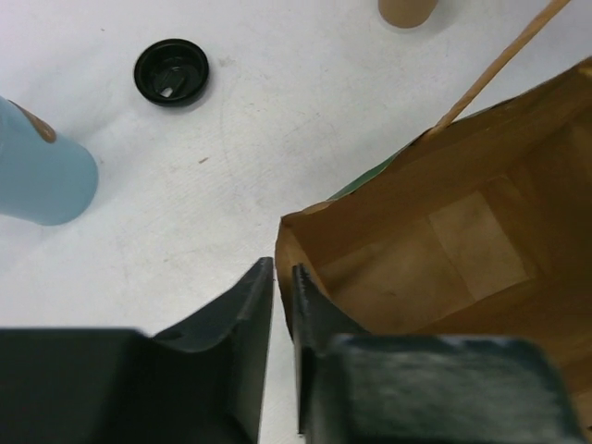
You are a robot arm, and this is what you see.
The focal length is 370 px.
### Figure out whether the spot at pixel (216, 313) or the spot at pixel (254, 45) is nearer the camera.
The spot at pixel (216, 313)

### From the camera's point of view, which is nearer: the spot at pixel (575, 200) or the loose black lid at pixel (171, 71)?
The spot at pixel (575, 200)

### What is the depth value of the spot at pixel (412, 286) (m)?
0.378 meters

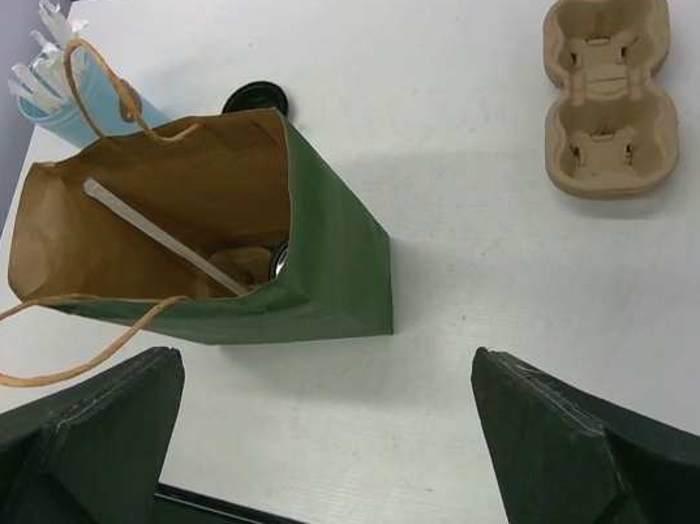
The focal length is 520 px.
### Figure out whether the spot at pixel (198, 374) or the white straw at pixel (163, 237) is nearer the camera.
The white straw at pixel (163, 237)

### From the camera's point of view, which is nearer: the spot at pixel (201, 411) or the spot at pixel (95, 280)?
The spot at pixel (95, 280)

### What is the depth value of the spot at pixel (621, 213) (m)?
0.497 meters

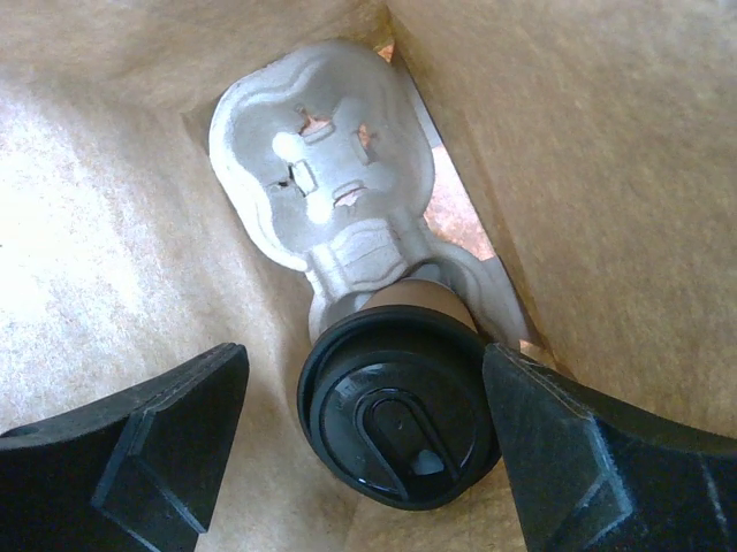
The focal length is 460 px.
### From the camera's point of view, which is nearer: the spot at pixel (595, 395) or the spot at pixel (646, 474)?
The spot at pixel (646, 474)

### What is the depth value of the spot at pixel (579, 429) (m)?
0.082 meters

